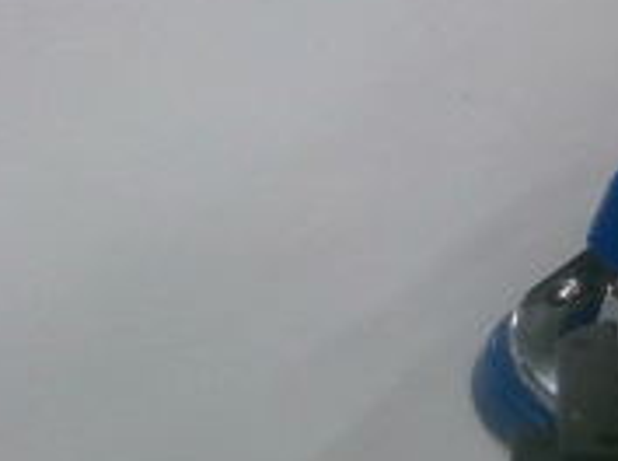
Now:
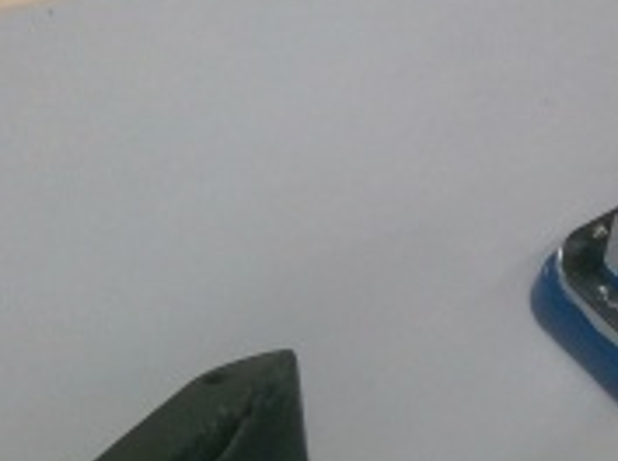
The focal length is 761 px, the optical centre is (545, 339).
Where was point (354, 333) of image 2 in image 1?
out of view
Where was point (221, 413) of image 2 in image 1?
on the gripper
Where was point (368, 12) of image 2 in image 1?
out of view
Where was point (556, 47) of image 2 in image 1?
[470, 16]
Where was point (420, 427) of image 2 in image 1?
out of view
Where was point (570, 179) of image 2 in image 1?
[509, 199]
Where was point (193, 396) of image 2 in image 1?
on the gripper
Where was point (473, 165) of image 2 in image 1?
[371, 188]
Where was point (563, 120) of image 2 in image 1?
[490, 115]
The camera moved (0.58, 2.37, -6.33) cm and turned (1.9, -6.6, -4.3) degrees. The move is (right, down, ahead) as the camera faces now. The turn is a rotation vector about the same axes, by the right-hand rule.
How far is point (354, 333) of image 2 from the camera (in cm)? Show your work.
Match in image 1: out of view, so can't triangulate
Depth ≈ 19.1 cm
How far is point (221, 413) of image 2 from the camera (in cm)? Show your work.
Match in image 1: it moves with the camera, so can't triangulate
Depth ≈ 7.8 cm
